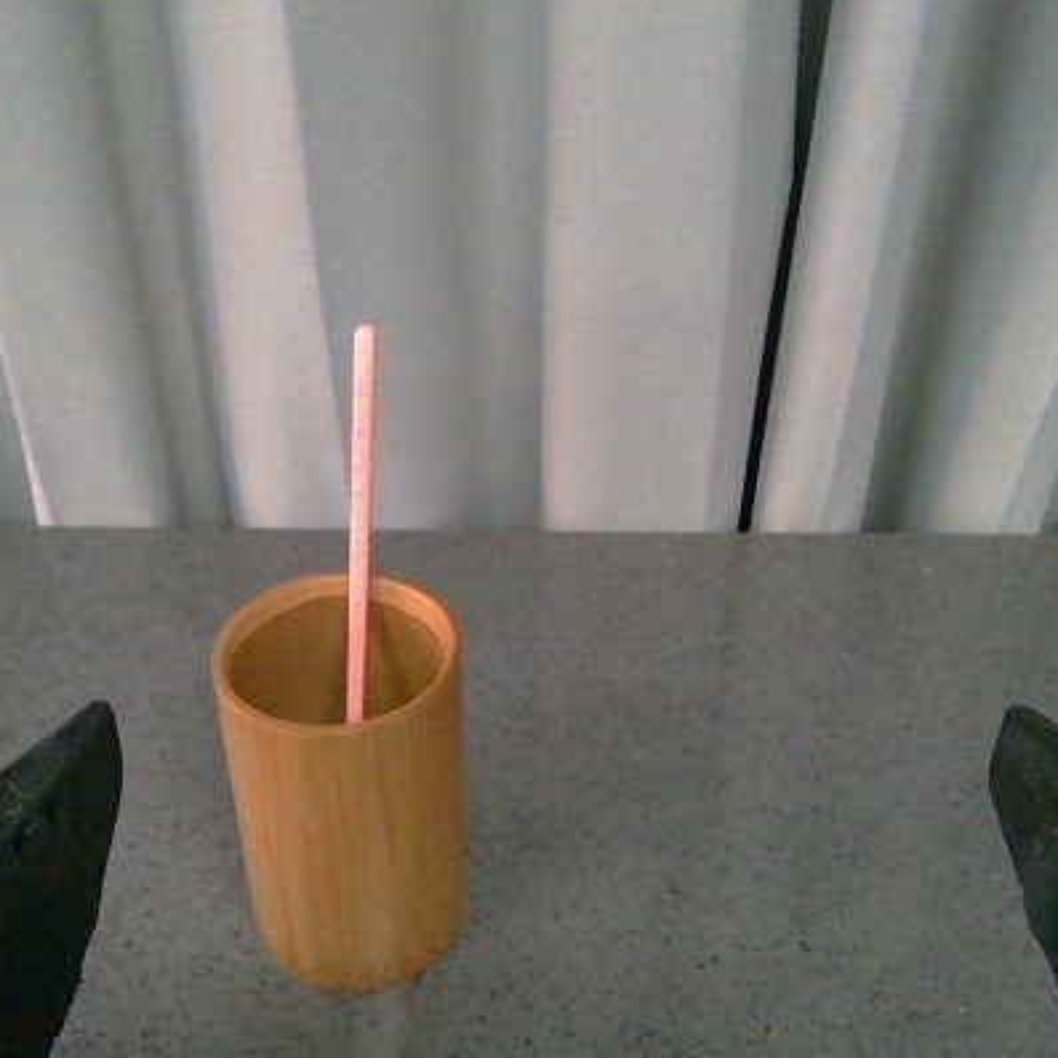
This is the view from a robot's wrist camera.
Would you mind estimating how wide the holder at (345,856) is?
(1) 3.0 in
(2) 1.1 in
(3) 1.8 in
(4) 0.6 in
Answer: (1) 3.0 in
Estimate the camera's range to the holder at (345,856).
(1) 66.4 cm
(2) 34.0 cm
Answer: (2) 34.0 cm
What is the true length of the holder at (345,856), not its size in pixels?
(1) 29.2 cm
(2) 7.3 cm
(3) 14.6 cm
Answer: (3) 14.6 cm
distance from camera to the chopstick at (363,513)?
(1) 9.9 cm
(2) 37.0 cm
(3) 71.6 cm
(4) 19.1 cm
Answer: (2) 37.0 cm
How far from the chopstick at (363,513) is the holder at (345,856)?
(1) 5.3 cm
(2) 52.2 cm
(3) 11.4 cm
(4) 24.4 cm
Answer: (3) 11.4 cm
